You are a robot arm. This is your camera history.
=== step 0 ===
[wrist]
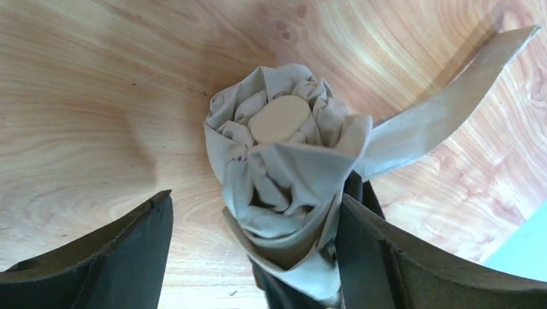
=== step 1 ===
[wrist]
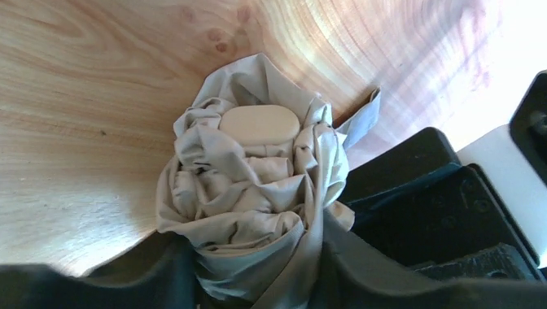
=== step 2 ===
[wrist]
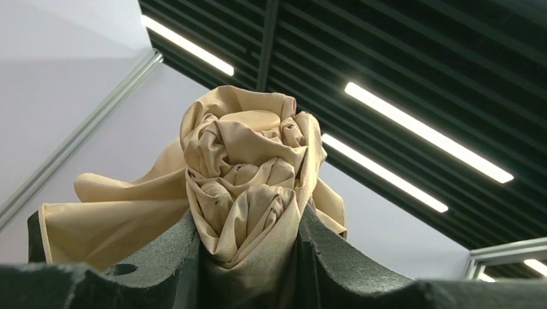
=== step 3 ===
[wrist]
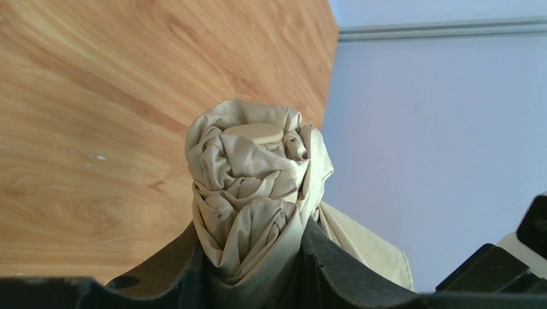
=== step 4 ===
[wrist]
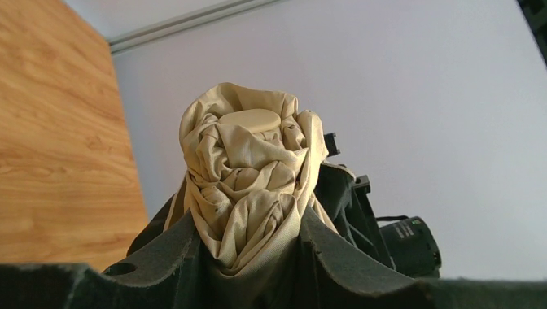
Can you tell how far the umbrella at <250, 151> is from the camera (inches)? 4.2 in
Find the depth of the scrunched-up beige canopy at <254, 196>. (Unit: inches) 4.0 in
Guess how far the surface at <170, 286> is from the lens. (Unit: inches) 2.6 in
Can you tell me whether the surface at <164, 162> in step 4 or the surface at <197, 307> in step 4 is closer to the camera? the surface at <197, 307> in step 4
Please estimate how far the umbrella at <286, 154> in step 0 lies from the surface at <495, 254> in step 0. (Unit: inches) 29.6 in
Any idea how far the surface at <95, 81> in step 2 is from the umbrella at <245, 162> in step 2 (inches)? 34.6 in
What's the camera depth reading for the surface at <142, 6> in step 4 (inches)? 29.7 in
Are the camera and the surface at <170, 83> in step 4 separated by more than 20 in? yes
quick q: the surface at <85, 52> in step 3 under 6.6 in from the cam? no
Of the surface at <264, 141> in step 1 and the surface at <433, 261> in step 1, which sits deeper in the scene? the surface at <433, 261> in step 1
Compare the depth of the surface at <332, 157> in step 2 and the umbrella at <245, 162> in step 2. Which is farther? the surface at <332, 157> in step 2
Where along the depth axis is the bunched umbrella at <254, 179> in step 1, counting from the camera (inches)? 3.7 in
